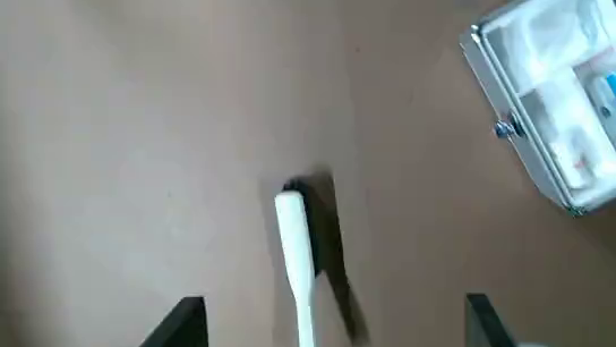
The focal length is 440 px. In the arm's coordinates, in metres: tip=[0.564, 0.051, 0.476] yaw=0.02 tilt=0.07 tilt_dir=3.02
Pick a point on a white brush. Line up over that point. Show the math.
White brush: at (288, 202)
Spot straight below the gripper: (383, 148)
Gap right in the picture ~ -0.126 m
Gap up in the picture ~ -0.066 m
Picture right, in the arm's axes = (cos(yaw), sin(yaw)) = (cos(0.02), sin(0.02)) = (1.000, 0.020)
Picture up, in the arm's axes = (-sin(yaw), cos(yaw)) = (-0.020, 1.000)
Move = gap right * picture right + gap up * picture up = -0.126 * (1.000, 0.020) + (-0.066) * (-0.020, 1.000) = (-0.125, -0.069) m
Target = tip + move = (0.564, 0.051) + (-0.125, -0.069) = (0.439, -0.018) m
Length of the move = sqrt((-0.125)**2 + (-0.069)**2) = 0.143 m
Lined up before moving (within 0.02 m)? 0.143 >= 0.02, so no
